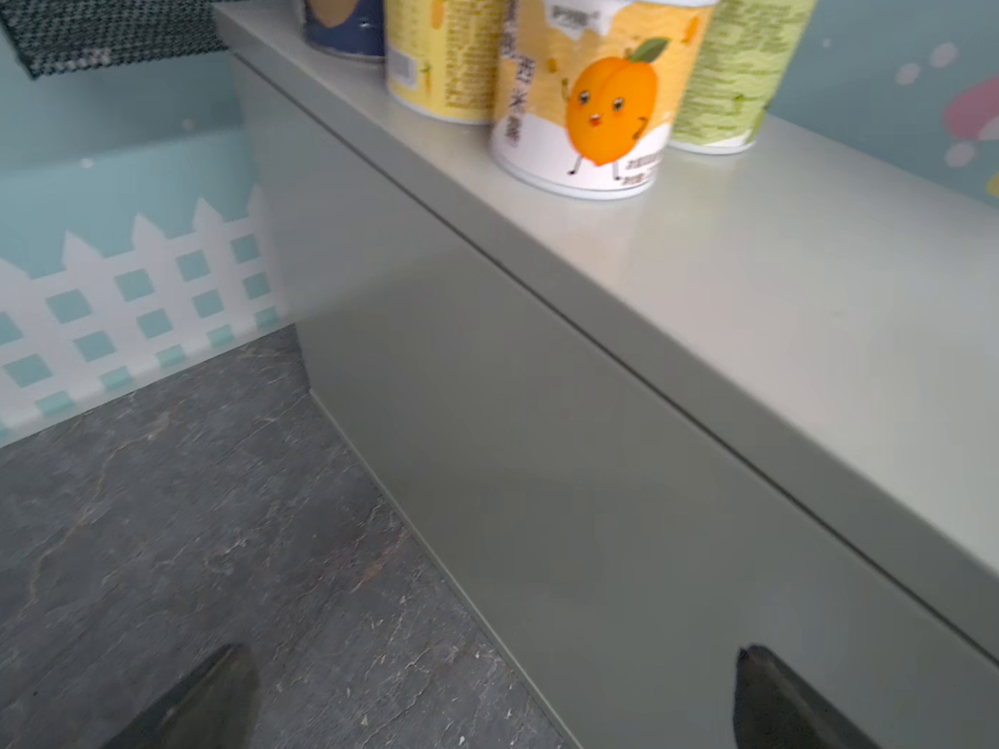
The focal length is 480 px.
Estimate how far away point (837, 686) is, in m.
0.151
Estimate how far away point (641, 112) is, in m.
0.172
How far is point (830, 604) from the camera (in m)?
0.139
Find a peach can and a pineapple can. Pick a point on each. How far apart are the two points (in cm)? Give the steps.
Peach can: at (597, 47), depth ≈ 15.6 cm
Pineapple can: at (439, 20), depth ≈ 19.7 cm
Gap in the image plane ≈ 6.7 cm
Depth gap = 19.7 - 15.6 = 4.1 cm
Straight-line distance = √(gap in the image plane² + depth gap²) = √(6.7² + 4.1²) = 7.9 cm
